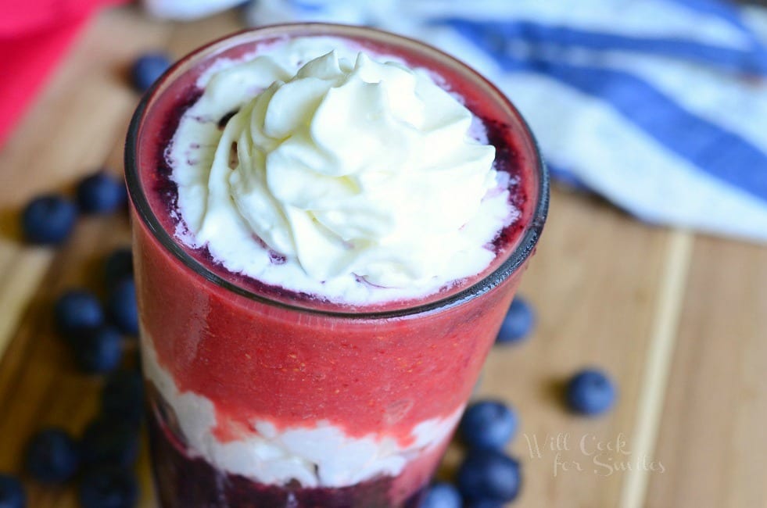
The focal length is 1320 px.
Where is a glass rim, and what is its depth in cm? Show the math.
Location: (227, 285)
Edges: (127, 141), (543, 223)
Size in the image = sqrt((543 - 127)^2 + (223 - 141)^2) = 424 px
True size ≈ 8.0 cm
Distance from the camera = focal length * true size / size in the image = 1320 * 8.0 / 424 = 24.9 cm
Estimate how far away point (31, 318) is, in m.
0.375
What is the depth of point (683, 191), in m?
0.429
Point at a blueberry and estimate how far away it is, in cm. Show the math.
Location: (489, 477)
Edges: (457, 474), (521, 480)
Size in the image = sqrt((521 - 457)^2 + (480 - 474)^2) = 64 px
True size ≈ 1.7 cm
Distance from the camera = focal length * true size / size in the image = 1320 * 1.7 / 64 = 35.1 cm
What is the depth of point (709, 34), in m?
0.466
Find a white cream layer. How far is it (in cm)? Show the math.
Location: (338, 175)
Edges: (176, 134), (514, 219)
Size in the image = sqrt((514 - 176)^2 + (219 - 134)^2) = 349 px
True size ≈ 6.5 cm
Distance from the camera = focal length * true size / size in the image = 1320 * 6.5 / 349 = 24.6 cm
